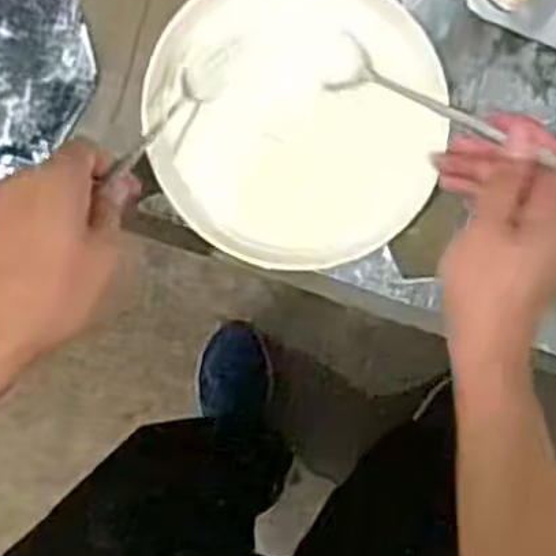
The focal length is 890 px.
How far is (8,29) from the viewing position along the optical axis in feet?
2.00

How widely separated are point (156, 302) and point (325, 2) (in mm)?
926

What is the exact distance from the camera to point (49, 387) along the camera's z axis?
4.567 ft

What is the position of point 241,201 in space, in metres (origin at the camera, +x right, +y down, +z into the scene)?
(-0.023, -0.051, 0.606)

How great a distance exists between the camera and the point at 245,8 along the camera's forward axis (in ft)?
1.92

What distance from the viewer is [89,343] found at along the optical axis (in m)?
1.41

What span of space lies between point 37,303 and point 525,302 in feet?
0.83

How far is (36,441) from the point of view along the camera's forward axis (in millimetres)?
1386

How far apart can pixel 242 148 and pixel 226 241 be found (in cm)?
6.6

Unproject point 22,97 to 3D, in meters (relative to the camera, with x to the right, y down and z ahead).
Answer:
(-0.165, -0.118, 0.611)

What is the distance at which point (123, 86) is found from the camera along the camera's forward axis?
0.61 m

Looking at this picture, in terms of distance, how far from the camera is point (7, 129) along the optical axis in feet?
2.01

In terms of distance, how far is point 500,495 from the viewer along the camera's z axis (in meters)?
0.44

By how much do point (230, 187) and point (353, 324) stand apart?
96.2 cm

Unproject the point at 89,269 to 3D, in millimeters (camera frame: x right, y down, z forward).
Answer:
(-90, -4, 450)

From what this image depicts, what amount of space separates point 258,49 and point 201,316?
36.29 inches

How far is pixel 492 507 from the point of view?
1.442ft
